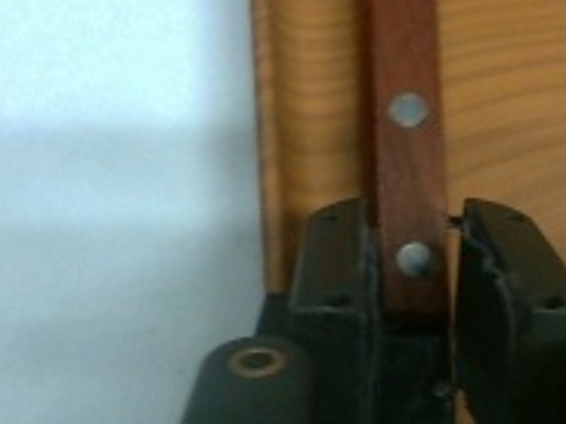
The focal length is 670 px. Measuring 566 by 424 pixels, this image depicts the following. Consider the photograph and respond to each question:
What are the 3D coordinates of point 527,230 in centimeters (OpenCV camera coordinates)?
(3.3, 0.3, 8.8)

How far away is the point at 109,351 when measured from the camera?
0.363ft

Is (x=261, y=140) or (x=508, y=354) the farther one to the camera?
(x=261, y=140)

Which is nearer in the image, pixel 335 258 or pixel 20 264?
pixel 335 258

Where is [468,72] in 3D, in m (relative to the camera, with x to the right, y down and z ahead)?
(0.038, -0.028, 0.134)

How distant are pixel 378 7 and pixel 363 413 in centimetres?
5.9

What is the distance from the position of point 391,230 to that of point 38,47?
0.265 ft

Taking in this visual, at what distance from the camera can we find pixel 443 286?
0.092 m

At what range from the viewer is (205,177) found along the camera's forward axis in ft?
0.407

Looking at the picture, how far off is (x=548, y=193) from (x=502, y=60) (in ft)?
0.100

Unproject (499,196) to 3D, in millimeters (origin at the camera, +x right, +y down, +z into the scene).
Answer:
(41, -3, 123)

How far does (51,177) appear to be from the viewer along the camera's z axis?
0.123 m

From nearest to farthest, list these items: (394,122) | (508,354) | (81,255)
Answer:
(508,354) < (394,122) < (81,255)

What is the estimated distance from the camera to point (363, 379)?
7.4 centimetres

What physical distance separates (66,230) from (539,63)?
98 mm

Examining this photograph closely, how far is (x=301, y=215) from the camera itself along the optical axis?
0.119m

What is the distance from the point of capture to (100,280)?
11.5cm

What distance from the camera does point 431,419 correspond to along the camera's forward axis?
84mm

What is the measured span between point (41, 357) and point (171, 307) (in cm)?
2.1

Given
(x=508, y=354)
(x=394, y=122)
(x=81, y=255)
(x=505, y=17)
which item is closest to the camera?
(x=508, y=354)

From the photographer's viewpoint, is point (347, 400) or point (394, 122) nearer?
point (347, 400)

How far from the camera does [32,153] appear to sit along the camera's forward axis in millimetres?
125

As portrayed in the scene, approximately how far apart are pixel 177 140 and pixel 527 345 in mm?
77
